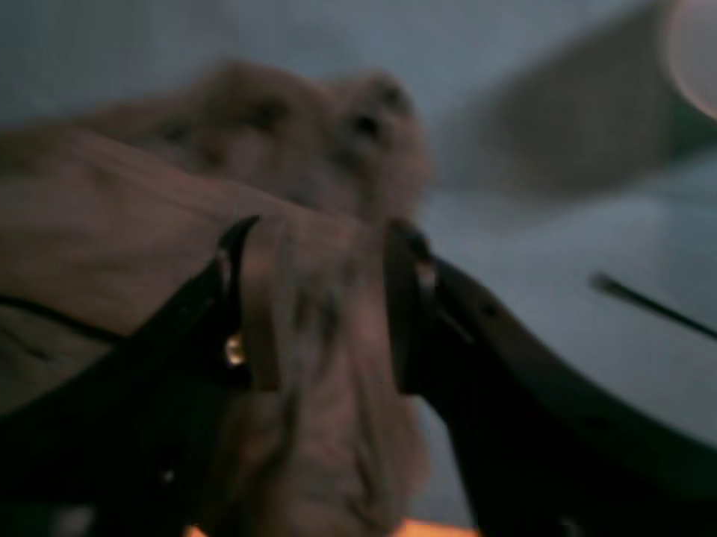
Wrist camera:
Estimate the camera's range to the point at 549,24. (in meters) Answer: approximately 0.200 meters
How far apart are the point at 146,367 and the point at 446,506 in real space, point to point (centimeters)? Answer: approximately 19.0 centimeters
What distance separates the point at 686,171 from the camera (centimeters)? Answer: approximately 19.8 centimeters
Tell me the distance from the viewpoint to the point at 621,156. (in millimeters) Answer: approximately 199 millimeters
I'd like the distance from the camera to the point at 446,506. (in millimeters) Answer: approximately 204 millimeters
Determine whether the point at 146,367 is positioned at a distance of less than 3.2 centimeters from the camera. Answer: no
